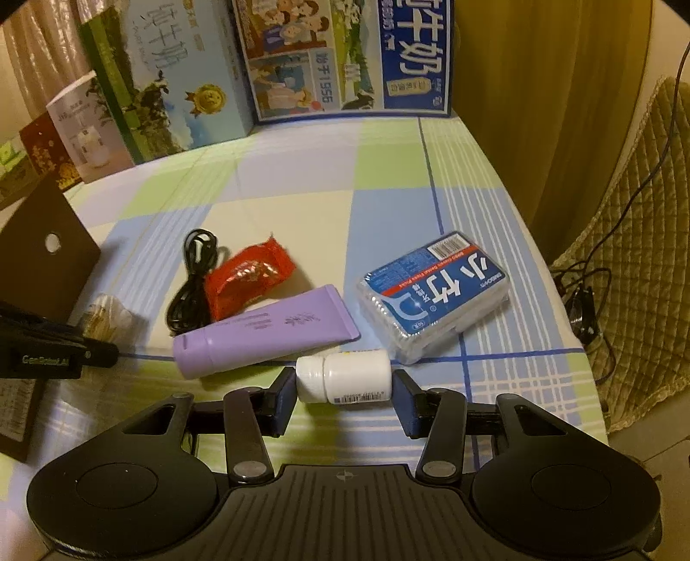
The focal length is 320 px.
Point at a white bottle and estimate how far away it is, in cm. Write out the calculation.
Location: (345, 375)
Edge pixels: (342, 351), (344, 404)
Size in pixels = √((344 − 342)² + (404 − 351)²) = 53 px
Physical size ≈ 2.4 cm
Distance from the camera = focal length × physical size ÷ size in pixels = 320 × 2.4 ÷ 53 = 14.5 cm
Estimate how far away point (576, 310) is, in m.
0.467
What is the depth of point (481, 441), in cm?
15.2
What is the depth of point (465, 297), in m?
0.176
